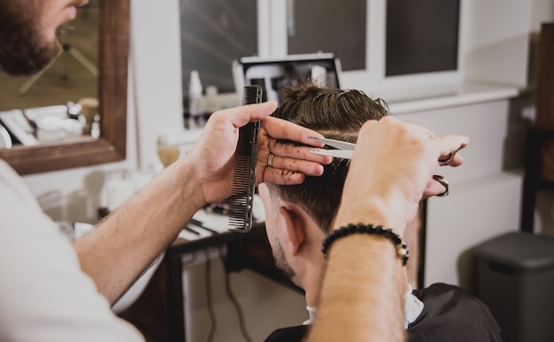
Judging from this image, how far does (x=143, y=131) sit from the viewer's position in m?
2.37

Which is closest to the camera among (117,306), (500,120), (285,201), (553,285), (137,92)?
(285,201)

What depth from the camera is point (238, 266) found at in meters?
2.71

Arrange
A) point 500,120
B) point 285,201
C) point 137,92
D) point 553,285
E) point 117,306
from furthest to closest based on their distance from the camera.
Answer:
point 500,120
point 553,285
point 137,92
point 117,306
point 285,201

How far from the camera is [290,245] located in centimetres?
131

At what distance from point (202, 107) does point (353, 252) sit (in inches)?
75.4

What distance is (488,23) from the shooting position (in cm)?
373

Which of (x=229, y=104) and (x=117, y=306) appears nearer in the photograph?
(x=117, y=306)

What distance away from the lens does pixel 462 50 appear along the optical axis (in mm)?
3848

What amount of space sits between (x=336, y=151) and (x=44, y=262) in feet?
1.68

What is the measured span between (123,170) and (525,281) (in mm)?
1883

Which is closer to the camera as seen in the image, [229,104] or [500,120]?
[229,104]

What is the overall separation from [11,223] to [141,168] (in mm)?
1696

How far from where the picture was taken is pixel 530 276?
9.56 ft

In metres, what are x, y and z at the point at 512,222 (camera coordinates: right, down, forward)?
(1.33, 0.29, 3.59)

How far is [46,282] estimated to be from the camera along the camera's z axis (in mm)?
680

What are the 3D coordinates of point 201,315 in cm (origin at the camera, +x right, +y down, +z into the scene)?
(-33, 63, 274)

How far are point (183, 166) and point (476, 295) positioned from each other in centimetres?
235

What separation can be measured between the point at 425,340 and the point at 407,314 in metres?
0.07

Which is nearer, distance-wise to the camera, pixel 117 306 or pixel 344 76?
pixel 117 306

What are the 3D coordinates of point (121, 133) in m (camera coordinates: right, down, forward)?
(-0.56, -0.13, 2.30)

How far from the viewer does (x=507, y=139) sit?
3721 mm

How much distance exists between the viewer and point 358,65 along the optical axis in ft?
11.0
